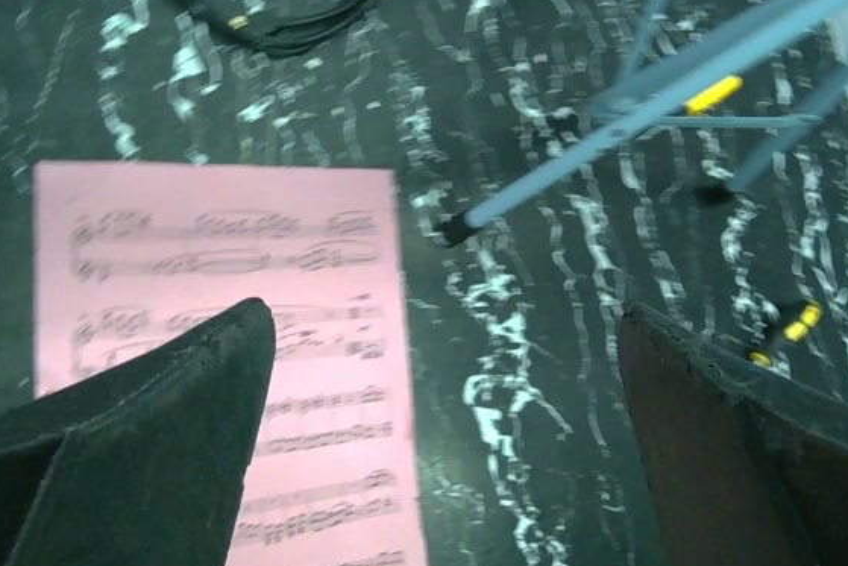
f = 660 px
If this photo were printed and then turned round through a full circle, which side would the pink page at [155, 231] be on, right or left?
[A] right
[B] left
Answer: [B]
Right or left: which direction should I push the pink page at [155, 231] to widen its gap from the photo's centre line?
[A] right
[B] left
Answer: [B]
